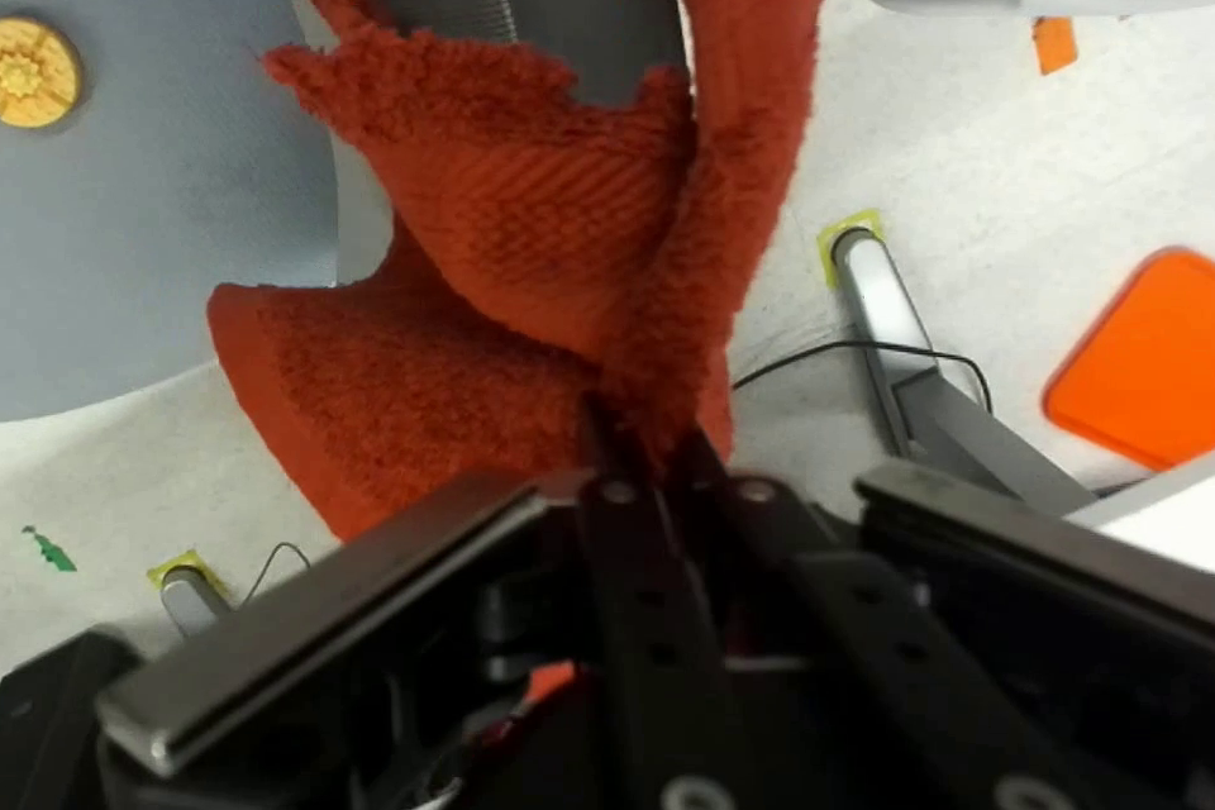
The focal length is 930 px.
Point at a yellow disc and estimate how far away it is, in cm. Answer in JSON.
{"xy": [23, 71], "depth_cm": 63.8}
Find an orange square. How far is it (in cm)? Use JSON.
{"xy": [1178, 361], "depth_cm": 131.6}
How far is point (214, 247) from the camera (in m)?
0.72
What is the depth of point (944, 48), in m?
1.12
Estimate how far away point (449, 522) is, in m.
0.12
